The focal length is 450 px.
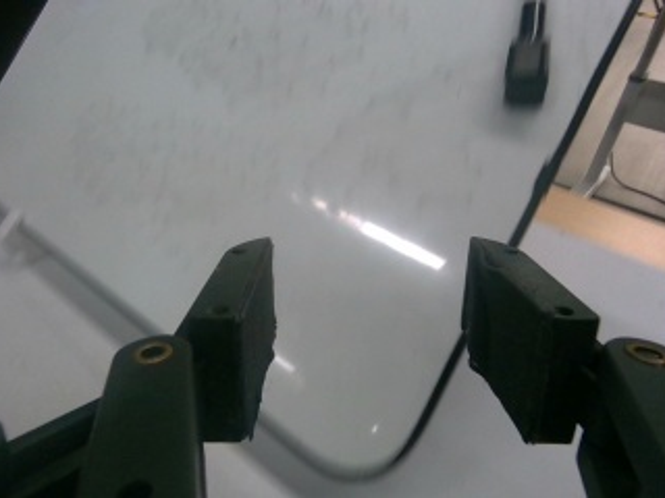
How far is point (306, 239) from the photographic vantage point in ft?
0.686

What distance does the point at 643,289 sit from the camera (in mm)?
304

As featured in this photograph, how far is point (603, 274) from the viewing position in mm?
315

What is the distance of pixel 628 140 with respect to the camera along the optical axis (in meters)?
1.914

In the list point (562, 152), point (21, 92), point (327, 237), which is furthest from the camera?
point (21, 92)

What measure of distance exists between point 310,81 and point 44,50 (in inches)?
9.52

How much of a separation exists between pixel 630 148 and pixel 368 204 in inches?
82.36

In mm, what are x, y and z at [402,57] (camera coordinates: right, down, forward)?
(33, -92, 215)

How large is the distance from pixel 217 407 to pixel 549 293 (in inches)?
2.37

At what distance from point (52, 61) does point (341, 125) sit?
0.253 m

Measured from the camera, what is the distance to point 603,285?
12.09 inches

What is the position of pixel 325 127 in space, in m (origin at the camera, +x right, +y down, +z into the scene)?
(-0.004, -0.060, 0.221)

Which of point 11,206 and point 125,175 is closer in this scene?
point 125,175

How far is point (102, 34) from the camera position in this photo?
315 mm

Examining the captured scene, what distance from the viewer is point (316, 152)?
0.720 feet

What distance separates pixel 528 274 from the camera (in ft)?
0.278

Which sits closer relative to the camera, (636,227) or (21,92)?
(21,92)
